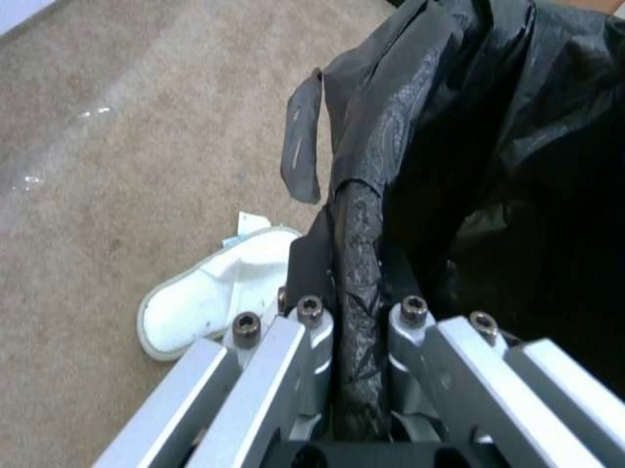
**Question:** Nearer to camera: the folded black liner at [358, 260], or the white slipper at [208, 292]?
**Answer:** the folded black liner

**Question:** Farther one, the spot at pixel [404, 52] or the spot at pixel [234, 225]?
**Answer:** the spot at pixel [234, 225]

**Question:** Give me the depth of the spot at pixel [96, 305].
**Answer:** 16.3 inches

